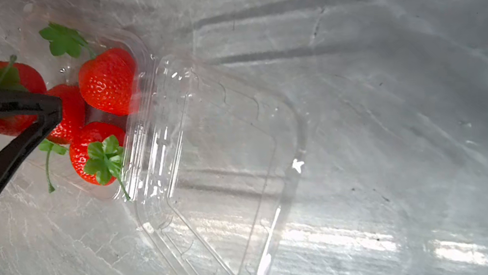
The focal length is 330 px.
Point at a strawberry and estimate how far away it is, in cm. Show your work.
Location: (108, 73)
Edges: (78, 76), (132, 83)
Span in pixels = √((132 - 78)² + (83 - 76)²) = 54 px
Real span ≈ 3.5 cm
Distance = focal length × real span / span in pixels = 330 × 3.5 / 54 = 21.4 cm
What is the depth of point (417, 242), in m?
0.16
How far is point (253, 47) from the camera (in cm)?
18.3
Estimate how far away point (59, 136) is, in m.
0.22
